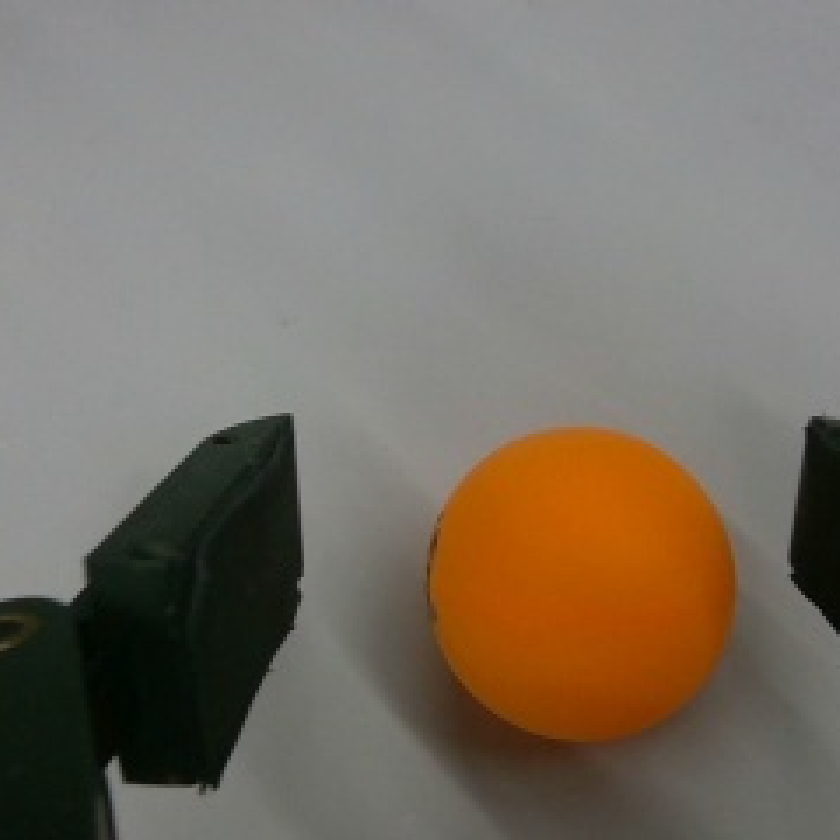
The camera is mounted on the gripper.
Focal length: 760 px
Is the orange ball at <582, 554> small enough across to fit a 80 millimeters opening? Yes
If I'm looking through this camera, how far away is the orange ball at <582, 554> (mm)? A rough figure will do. About 85 millimeters
